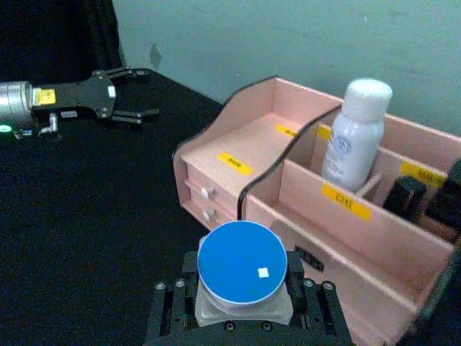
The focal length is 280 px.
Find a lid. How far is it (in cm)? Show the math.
Position in the image: (367, 99)
Endpoints: (345, 94), (387, 106)
Size in the image = √((387 - 345)² + (106 - 94)²) = 44 px
True size ≈ 3.5 cm
Depth = focal length × true size / size in the image = 280 × 3.5 / 44 = 22.3 cm
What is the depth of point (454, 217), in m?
0.22
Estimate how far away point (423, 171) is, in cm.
25.6
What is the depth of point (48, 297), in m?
0.30
